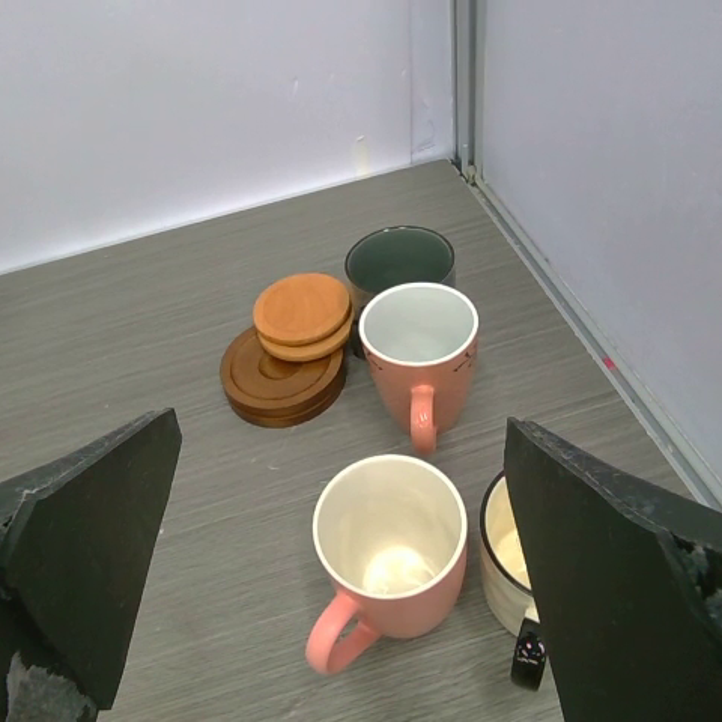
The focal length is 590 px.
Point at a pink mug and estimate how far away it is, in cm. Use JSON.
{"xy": [391, 515], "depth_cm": 36.2}
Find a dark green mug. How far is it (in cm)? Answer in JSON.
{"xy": [397, 254], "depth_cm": 51.0}
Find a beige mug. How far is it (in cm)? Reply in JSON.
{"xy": [507, 590], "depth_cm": 31.7}
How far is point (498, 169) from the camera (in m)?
0.698
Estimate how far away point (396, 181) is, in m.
0.730
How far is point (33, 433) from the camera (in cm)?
52.8
